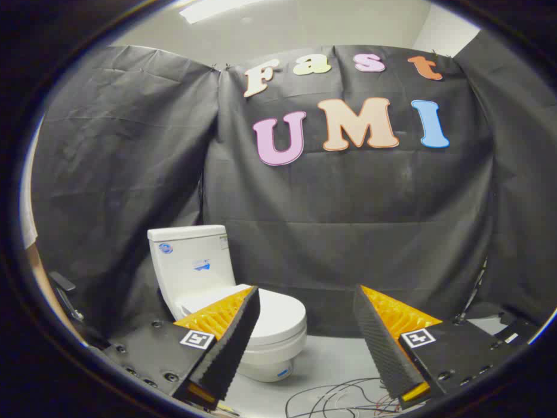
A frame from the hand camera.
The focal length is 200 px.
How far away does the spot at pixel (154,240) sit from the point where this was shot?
Its depth is about 24.2 in.
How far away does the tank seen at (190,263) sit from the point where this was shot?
Its depth is about 29.0 in.
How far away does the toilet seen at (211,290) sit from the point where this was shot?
Its depth is about 31.6 in.
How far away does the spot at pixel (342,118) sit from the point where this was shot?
Its depth is about 30.2 in.
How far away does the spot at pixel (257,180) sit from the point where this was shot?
Its depth is about 38.9 in.
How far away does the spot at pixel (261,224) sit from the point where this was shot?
Its depth is about 39.0 in.
